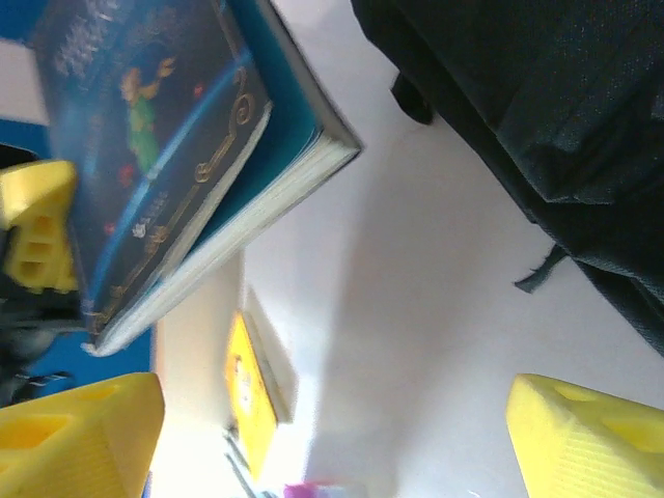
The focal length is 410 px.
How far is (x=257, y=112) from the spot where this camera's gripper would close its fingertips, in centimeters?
7.4

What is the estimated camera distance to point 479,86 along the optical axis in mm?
183

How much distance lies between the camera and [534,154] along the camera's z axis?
0.168 meters

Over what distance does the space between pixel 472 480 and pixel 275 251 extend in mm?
372

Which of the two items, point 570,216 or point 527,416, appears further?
point 570,216

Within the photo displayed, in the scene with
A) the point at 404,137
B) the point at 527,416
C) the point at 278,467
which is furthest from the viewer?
the point at 278,467

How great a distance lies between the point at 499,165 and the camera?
0.671 feet

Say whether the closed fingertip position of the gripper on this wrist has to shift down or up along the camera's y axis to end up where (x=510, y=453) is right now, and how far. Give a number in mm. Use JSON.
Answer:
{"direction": "down", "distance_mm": 83}

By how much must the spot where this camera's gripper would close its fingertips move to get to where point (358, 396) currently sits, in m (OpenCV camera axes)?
(0.025, 0.101, 0.273)

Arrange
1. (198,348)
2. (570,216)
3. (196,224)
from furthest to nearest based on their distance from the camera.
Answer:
(198,348), (570,216), (196,224)

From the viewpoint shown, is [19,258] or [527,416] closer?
[527,416]

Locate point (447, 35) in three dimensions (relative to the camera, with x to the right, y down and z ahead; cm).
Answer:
(5.6, -10.0, 19.0)

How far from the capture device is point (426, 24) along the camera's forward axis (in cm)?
19.9

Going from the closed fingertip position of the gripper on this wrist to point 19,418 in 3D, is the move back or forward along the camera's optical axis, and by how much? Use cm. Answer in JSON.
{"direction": "back", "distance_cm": 2.3}

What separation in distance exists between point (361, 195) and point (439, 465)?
0.739ft

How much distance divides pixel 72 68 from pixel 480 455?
1.048 feet

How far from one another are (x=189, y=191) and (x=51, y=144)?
0.150 metres

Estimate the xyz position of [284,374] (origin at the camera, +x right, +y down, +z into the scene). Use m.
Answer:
(-0.055, 0.160, 0.513)

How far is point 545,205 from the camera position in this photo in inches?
7.15

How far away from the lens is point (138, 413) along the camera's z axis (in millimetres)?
84

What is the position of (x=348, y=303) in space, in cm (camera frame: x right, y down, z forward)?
(1.8, 5.3, 38.7)

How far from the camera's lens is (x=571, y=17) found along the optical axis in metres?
0.149

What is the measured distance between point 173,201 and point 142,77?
0.062 meters

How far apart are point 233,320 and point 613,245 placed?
64.0cm

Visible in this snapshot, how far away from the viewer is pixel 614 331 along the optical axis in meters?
0.185

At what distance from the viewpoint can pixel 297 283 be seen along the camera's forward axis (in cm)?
49.0

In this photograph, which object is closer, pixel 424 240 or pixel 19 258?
pixel 19 258
